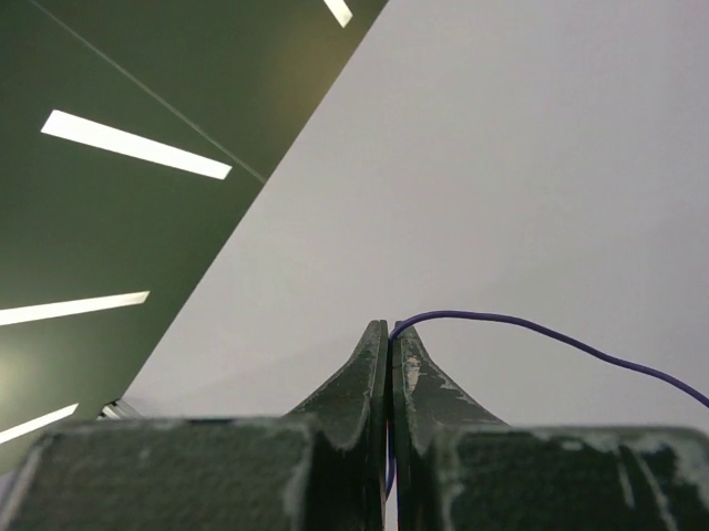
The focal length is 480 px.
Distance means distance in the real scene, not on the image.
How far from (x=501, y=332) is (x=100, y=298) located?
174.3 centimetres

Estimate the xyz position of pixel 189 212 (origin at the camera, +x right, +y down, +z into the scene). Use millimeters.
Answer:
(-593, -192, 1801)

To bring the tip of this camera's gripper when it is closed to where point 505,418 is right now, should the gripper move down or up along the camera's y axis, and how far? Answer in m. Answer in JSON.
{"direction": "down", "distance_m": 0.173}

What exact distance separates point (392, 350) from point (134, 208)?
1.733m

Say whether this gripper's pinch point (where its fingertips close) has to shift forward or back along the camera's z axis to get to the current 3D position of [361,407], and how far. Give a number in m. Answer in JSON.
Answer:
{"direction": "back", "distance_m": 0.069}

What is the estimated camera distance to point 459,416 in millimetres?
75

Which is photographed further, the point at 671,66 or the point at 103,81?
the point at 103,81

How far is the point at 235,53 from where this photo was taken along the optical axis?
125.0 centimetres

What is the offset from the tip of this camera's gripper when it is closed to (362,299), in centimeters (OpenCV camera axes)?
(0.0, 2.4, 47.0)

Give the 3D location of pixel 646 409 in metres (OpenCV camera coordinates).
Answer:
(0.347, 0.172, 0.536)

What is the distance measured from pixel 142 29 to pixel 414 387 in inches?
49.76

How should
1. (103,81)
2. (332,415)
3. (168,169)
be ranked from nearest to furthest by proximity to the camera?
(332,415) → (103,81) → (168,169)

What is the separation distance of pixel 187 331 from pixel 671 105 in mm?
674

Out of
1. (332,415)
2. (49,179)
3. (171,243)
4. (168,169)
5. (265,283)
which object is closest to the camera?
(332,415)

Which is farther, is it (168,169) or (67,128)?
(168,169)

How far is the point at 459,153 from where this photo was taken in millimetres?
575

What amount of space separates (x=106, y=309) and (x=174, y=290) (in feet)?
0.836

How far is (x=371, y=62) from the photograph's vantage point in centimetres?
59.6

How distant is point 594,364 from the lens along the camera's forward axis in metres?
0.549

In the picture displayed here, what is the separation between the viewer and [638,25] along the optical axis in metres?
0.513

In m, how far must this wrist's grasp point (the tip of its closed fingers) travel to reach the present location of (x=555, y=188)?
0.473

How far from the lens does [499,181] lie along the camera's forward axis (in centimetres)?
56.5

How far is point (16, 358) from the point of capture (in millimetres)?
1913

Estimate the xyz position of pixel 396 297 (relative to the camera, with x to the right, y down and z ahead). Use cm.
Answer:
(5.4, 4.0, 60.7)

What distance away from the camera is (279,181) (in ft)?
2.090

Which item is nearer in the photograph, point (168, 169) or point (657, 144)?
point (657, 144)

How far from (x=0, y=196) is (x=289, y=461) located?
5.622ft
